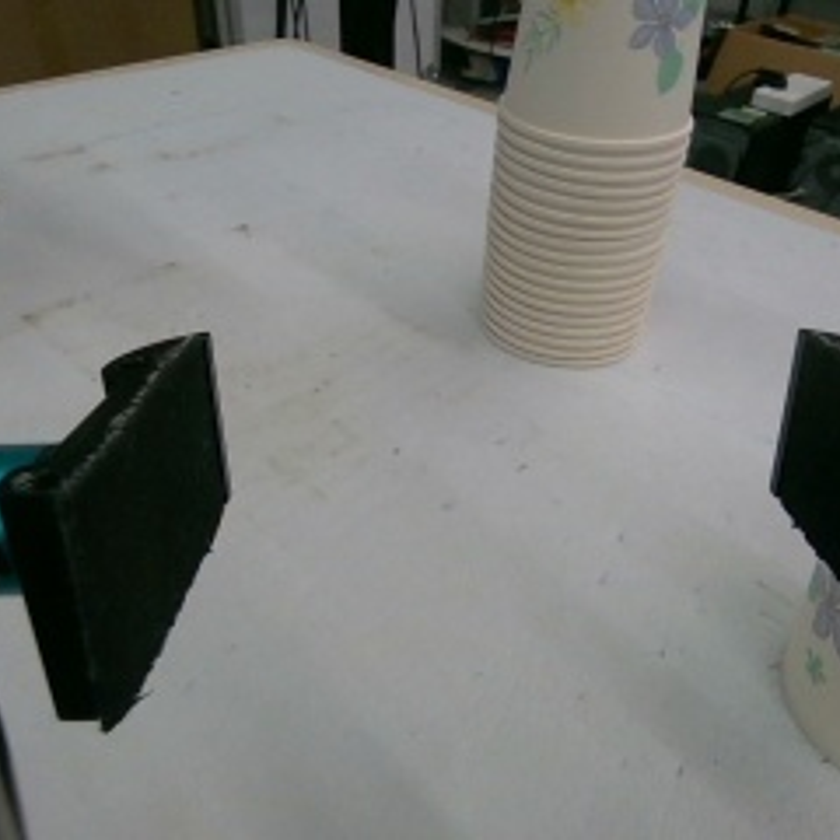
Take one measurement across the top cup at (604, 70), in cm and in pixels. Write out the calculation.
Physical span ≈ 6.1 cm
Opposite edges: (512, 70), (694, 70)
Span in the image = 694 - 512 = 182 px
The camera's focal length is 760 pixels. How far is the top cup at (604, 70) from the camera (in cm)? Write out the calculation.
Depth = focal length * physical span / span in the image = 760 * 6.1 / 182 = 25.5 cm
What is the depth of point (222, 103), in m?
0.555
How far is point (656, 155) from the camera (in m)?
0.266
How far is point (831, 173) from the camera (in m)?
1.561
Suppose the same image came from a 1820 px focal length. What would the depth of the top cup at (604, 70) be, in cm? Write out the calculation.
Depth = focal length * physical span / span in the image = 1820 * 6.1 / 182 = 61.0 cm
